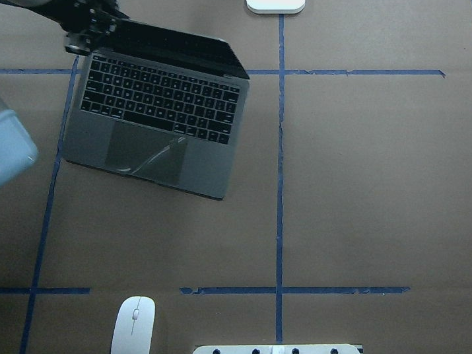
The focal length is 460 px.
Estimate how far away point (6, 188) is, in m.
0.811
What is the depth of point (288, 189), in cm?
81.6
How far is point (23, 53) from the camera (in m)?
0.904
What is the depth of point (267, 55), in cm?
90.9
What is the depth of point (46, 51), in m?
0.911
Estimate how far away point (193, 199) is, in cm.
81.2
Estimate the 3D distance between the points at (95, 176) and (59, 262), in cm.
15.1
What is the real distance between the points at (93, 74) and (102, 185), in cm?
19.9
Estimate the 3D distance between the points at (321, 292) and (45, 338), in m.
0.443
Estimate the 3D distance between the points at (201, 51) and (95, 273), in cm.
41.5
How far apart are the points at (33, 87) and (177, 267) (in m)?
0.450
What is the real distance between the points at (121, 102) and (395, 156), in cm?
50.1
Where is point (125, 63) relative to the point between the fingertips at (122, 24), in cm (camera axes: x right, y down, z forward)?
-6.5, 2.9, 18.9
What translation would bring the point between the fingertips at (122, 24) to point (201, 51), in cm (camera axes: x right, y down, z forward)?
7.1, 0.7, 18.9
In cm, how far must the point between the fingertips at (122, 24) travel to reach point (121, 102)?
22.3
